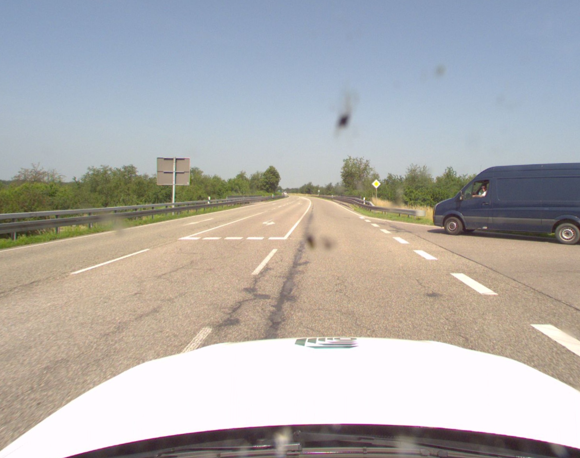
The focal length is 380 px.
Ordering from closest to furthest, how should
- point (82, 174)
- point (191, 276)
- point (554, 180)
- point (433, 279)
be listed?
point (433, 279) → point (191, 276) → point (554, 180) → point (82, 174)

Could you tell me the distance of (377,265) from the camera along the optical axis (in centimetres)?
759

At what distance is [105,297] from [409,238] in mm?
8903

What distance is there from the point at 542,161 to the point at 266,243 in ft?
31.0

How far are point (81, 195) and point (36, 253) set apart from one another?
72.5 m

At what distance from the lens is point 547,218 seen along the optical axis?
11.7m

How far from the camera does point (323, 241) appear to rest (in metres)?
11.3

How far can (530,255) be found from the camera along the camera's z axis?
8.49m

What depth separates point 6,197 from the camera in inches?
1444

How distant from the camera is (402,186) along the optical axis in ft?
226

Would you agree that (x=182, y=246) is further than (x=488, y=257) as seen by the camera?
Yes

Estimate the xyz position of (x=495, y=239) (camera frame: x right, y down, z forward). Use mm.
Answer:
(6602, 318, 11674)

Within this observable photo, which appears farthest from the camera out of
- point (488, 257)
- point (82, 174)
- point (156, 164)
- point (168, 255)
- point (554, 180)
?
point (82, 174)

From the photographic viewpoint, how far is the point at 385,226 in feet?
51.7

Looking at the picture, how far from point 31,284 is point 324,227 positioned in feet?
34.9

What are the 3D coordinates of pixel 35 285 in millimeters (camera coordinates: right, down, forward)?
(-4015, 858, 6503)

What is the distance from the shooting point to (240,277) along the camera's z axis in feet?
22.1

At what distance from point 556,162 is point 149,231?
14423 millimetres

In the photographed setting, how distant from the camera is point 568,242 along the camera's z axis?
11.0 meters

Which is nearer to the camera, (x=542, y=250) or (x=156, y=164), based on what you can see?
(x=542, y=250)

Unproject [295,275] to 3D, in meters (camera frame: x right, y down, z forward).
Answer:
(0.13, 0.81, 6.92)

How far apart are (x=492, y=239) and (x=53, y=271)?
1057 centimetres

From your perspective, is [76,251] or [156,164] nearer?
[76,251]
